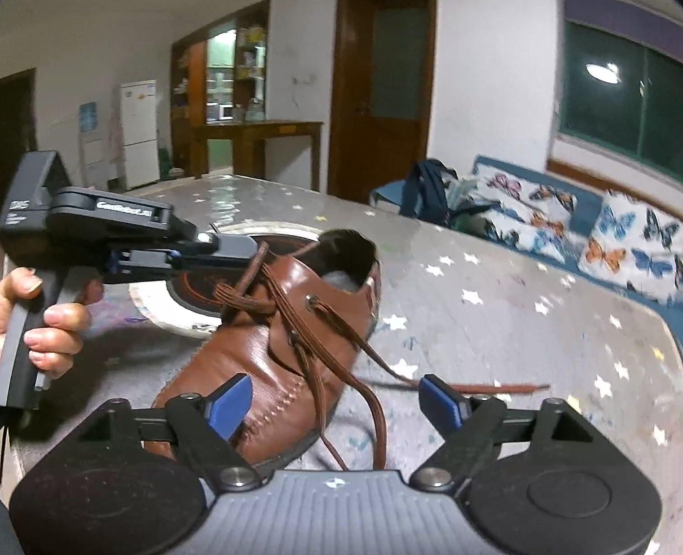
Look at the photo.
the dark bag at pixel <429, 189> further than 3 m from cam No
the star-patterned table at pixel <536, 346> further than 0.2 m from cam Yes
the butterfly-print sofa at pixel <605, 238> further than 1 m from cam Yes
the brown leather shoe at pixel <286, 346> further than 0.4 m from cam No
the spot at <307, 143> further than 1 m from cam Yes
